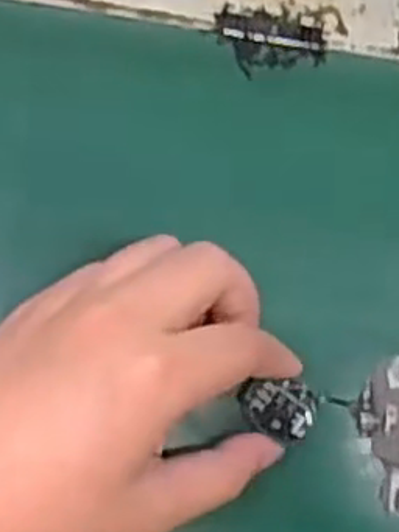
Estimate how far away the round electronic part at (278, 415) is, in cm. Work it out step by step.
Edge pixels: (237, 401), (319, 401)
Real size ≈ 3.2 cm
Apparent size = 319 - 237 = 82 px
Focal length ≈ 990 px
Depth = focal length × real size / apparent size = 990 × 3.2 / 82 = 38.6 cm
